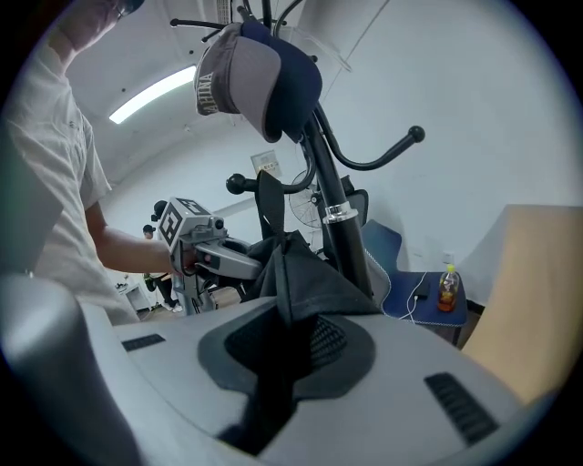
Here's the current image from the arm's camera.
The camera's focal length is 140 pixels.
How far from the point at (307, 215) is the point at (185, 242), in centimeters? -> 194.2 centimeters
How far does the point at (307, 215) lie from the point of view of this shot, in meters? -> 2.049 meters
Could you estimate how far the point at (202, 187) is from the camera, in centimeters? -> 224.1 centimeters
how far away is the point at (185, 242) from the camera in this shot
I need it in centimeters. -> 16.3 centimeters
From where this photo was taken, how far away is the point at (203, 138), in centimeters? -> 215.7 centimeters
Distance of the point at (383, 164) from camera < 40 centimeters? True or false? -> True
